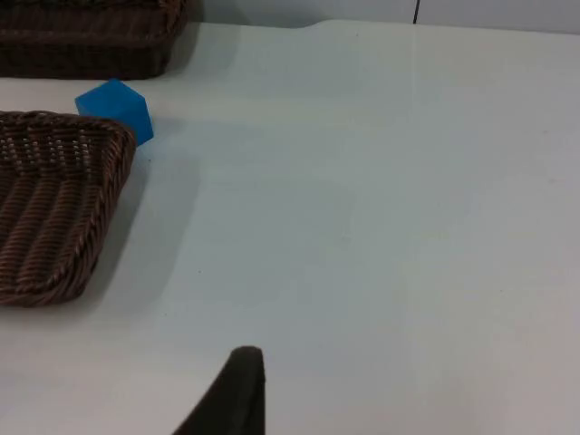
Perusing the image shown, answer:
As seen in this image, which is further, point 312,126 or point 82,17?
point 82,17

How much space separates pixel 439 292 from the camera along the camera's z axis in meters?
0.458

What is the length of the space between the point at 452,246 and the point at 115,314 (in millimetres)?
292

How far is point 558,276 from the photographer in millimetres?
468

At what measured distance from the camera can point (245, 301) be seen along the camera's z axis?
1.486 ft

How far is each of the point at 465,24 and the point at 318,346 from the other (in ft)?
1.660

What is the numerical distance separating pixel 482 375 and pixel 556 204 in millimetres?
203

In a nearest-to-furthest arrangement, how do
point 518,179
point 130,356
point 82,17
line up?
1. point 130,356
2. point 518,179
3. point 82,17

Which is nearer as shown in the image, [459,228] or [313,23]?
[459,228]

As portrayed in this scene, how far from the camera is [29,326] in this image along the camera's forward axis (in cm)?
43.8

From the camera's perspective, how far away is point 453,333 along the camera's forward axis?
1.423 feet

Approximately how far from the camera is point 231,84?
25.28 inches

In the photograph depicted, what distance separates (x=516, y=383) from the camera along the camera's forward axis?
407 millimetres

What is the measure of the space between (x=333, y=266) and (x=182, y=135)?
0.229 metres

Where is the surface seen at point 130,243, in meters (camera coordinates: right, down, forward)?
(-0.140, 0.009, 0.492)

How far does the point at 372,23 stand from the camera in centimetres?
72.8

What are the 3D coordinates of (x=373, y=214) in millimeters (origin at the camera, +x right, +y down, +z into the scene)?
(79, -18, 514)

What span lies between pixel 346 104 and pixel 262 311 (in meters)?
0.283

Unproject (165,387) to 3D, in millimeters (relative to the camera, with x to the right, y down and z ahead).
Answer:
(-90, 113, 406)

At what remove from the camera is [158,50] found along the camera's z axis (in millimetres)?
606

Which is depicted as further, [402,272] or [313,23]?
[313,23]

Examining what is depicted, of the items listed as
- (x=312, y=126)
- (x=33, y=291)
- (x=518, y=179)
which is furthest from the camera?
(x=312, y=126)

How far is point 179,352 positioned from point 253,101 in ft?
1.032
